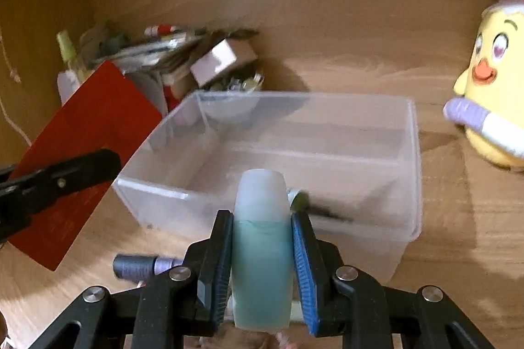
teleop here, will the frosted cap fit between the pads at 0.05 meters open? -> Yes.
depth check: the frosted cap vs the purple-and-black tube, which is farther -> The purple-and-black tube.
